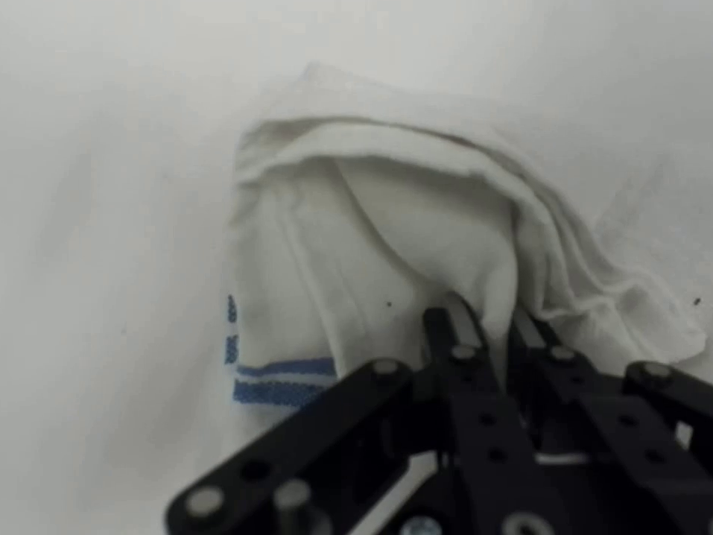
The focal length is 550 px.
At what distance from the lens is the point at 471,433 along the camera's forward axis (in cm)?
9.3

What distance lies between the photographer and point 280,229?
0.173 metres

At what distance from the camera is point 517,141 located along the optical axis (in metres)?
0.170

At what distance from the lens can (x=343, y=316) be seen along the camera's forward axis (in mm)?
176

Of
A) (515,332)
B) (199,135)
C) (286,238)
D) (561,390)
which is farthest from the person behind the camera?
(199,135)

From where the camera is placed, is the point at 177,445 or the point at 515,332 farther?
the point at 177,445

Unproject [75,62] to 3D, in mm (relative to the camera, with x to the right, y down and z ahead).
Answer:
(-103, -75, 205)

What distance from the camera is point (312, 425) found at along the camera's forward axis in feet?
0.330

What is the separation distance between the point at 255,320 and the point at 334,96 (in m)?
0.076

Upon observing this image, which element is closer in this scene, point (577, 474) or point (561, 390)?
point (577, 474)

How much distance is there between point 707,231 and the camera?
163mm

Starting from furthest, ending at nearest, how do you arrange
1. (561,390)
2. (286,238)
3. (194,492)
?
1. (286,238)
2. (561,390)
3. (194,492)

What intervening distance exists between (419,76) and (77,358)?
16.5cm

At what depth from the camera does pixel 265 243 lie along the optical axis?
0.573 ft

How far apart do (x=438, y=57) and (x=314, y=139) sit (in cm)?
5.2

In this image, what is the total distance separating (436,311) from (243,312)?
0.063m

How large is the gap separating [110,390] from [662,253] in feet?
0.661

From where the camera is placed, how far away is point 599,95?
16.9cm

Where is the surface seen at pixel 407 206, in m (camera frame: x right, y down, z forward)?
(0.016, -0.019, 0.166)

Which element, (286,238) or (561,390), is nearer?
(561,390)

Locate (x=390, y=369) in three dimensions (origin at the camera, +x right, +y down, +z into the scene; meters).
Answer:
(0.007, 0.022, 0.118)

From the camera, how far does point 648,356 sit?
0.520 ft
